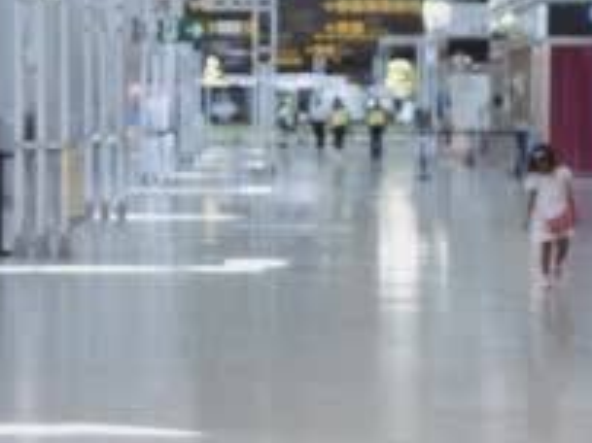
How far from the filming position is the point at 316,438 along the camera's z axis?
10.6 metres

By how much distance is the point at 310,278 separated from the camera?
809 inches

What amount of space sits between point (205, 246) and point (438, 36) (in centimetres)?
4674

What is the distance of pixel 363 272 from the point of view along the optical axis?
21.2 metres

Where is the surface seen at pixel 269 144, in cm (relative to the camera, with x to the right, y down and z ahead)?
(-61, -180, 6131)

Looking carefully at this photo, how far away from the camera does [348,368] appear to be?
13407 mm

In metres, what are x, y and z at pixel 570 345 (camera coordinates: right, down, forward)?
(1.54, 0.70, 14.78)

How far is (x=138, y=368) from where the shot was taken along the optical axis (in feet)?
44.2

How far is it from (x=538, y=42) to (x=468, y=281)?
30647 mm

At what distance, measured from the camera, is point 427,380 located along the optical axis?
42.0 ft

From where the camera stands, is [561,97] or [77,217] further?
[561,97]

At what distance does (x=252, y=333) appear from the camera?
15545 mm

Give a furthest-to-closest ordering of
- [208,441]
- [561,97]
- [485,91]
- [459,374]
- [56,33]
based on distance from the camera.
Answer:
[485,91]
[561,97]
[56,33]
[459,374]
[208,441]

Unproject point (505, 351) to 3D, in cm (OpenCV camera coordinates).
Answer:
(115, 71, 1441)

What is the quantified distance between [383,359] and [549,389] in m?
1.59

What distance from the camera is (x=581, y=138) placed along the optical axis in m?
49.5

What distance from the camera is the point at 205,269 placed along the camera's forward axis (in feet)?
71.7

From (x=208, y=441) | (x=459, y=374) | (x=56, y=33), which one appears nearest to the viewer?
(x=208, y=441)

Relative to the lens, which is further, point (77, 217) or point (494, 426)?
point (77, 217)

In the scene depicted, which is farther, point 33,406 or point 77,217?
point 77,217

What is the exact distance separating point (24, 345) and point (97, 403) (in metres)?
3.09

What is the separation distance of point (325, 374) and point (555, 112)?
37.0m

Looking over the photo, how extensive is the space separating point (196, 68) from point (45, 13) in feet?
149
